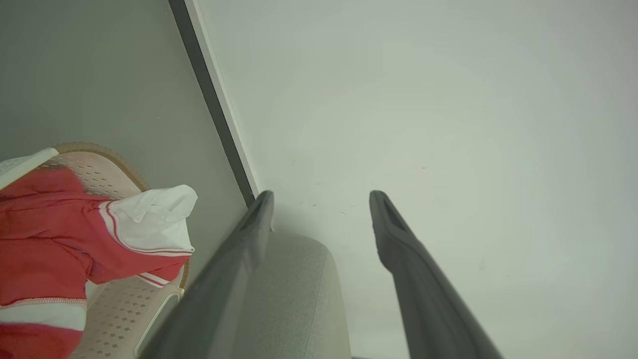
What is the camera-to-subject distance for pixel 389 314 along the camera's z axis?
1.125 meters

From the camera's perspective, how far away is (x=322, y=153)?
0.712 metres

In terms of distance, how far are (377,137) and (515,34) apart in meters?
0.362

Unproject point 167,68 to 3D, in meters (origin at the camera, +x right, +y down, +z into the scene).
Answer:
(-0.357, -0.284, 0.545)

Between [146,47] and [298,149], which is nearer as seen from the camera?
[146,47]

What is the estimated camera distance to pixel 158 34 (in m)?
0.514

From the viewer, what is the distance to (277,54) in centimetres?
57.8

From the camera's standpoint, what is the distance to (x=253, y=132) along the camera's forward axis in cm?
70.3

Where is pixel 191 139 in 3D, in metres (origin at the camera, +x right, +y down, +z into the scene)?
(-0.341, -0.133, 0.628)

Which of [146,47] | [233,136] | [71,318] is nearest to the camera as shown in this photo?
[71,318]

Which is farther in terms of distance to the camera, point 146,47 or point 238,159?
point 238,159

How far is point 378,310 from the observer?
1126 mm

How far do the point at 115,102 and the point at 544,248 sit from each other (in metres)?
1.230

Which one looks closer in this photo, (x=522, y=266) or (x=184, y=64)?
(x=184, y=64)

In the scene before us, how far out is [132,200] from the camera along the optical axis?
13.38 inches

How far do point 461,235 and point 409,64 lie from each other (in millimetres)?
580

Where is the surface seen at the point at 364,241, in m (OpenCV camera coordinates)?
(0.159, 0.188, 0.888)

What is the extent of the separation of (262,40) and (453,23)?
0.424 m

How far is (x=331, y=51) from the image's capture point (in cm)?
55.8

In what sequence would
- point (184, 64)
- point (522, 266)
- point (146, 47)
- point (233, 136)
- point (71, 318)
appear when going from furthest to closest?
point (522, 266)
point (233, 136)
point (184, 64)
point (146, 47)
point (71, 318)

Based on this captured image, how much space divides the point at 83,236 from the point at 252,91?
1.569 feet

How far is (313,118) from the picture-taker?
65.6cm

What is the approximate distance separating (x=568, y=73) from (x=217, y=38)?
2.670 ft
